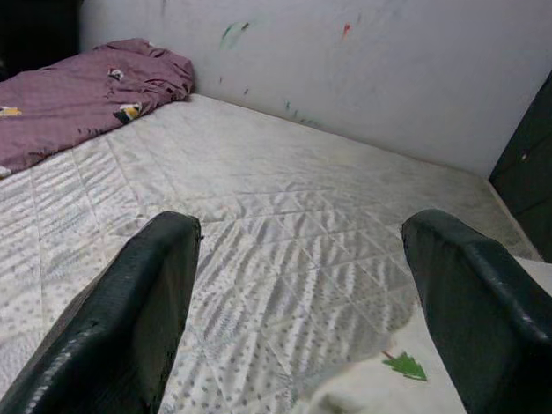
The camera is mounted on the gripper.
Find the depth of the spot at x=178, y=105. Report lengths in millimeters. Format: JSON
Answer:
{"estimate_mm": 1351}
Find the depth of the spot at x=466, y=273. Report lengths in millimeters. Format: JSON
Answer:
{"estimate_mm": 72}
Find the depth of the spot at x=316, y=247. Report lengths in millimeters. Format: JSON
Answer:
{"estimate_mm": 789}
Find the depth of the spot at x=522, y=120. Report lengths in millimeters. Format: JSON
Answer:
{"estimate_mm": 1253}
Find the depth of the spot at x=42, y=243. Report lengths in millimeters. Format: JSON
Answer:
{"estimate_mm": 633}
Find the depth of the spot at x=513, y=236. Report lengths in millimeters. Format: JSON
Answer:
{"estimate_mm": 1023}
